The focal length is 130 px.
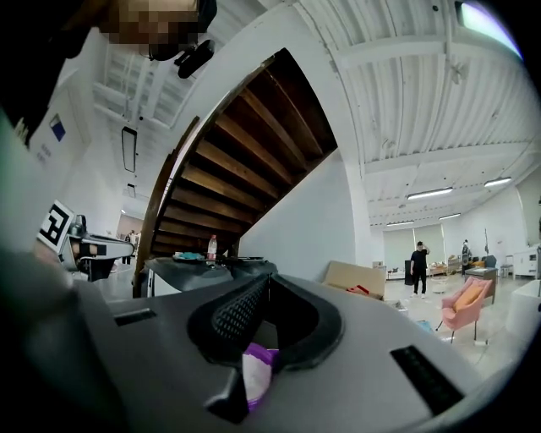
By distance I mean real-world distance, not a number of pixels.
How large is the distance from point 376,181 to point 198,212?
3112 mm

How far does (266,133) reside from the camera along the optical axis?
3.436 ft

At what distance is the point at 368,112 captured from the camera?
95.3cm

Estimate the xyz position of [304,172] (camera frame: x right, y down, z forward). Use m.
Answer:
(0.438, -0.510, 1.586)

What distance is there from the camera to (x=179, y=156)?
1180mm

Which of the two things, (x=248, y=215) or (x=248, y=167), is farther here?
(x=248, y=215)

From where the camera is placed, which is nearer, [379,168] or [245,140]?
[245,140]

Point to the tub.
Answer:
[256, 372]

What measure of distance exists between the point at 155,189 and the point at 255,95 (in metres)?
1.547

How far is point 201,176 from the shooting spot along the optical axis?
1.116 m

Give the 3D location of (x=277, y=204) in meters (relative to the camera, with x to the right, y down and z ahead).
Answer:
(0.094, -0.113, 1.766)

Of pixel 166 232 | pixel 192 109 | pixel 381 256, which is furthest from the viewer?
pixel 381 256

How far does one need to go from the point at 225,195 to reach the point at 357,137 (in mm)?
1546

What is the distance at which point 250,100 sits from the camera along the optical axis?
785mm

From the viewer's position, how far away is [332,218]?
1335 millimetres

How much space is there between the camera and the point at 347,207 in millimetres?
1278

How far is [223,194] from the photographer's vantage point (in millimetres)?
1310

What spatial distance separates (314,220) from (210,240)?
1.110 meters
